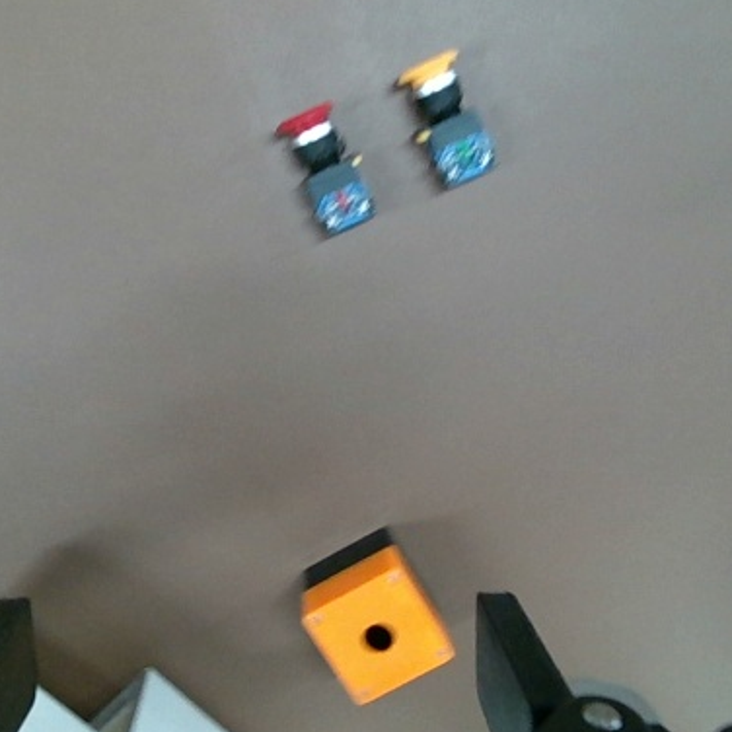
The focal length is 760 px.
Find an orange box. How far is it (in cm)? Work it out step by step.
Position in the image: (370, 620)
Edges: (334, 555), (406, 682)
Apparent span = √((406 − 334)² + (682 − 555)²) = 146 px
Real span ≈ 9.7 cm
Depth = focal length × real span ÷ apparent span = 760 × 9.7 ÷ 146 = 50.5 cm
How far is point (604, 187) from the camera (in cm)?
49.8
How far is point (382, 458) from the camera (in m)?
0.54
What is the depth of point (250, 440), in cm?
53.5
